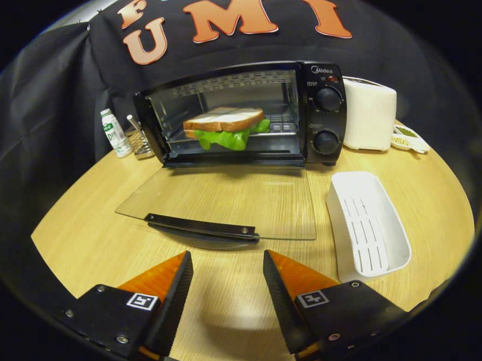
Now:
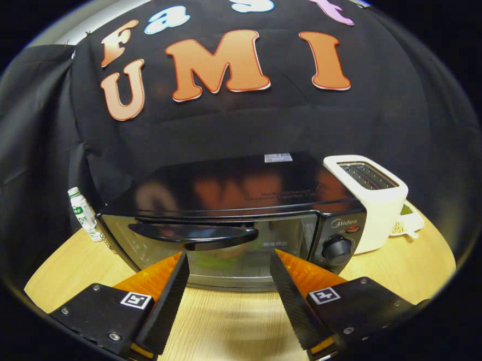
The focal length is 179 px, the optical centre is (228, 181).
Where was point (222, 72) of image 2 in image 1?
[235, 21]
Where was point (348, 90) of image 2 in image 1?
[350, 39]
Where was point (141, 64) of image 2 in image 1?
[162, 20]
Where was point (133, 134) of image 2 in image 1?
[157, 73]
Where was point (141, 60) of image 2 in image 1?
[161, 18]
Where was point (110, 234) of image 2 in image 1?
[144, 109]
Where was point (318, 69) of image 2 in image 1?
[320, 21]
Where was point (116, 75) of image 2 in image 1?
[138, 31]
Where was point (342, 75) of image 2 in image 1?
[343, 28]
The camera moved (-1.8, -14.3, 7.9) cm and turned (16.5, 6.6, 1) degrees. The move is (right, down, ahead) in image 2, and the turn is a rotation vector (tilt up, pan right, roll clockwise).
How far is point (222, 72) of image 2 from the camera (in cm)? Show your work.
Match in image 1: (235, 21)
Lens distortion: too large to triangulate
Estimated depth ~ 49.8 cm
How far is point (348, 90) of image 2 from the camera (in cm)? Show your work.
Match in image 1: (350, 39)
Lens distortion: too large to triangulate
Estimated depth ~ 43.3 cm
